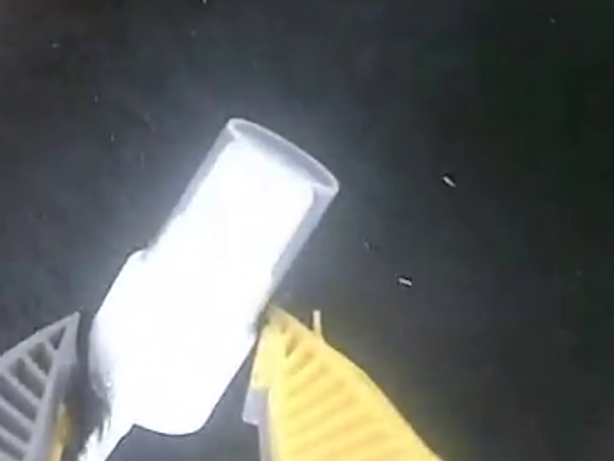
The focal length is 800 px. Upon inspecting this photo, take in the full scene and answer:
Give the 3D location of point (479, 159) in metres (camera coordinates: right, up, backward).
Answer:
(0.042, 0.018, -0.207)

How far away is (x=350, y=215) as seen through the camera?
0.689 feet

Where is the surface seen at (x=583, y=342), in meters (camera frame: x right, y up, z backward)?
(0.072, -0.029, -0.224)

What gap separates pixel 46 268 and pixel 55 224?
0.043 ft

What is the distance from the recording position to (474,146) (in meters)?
0.206

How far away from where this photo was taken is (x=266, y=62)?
19.7cm

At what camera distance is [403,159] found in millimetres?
206

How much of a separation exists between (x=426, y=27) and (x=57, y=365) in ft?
0.409

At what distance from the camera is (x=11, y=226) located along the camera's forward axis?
20.9 cm

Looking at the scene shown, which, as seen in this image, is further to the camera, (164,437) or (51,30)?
(164,437)

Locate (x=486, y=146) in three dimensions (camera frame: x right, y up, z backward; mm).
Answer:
(44, 21, -206)

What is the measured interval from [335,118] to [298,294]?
0.048 m

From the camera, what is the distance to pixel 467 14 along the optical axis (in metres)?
0.196

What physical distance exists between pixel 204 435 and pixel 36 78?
0.362 ft

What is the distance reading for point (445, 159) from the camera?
20.7cm

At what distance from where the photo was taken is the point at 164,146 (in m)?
0.203

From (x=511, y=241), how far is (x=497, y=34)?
52mm

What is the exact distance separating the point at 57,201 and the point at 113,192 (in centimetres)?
1.6

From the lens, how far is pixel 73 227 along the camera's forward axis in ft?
0.686
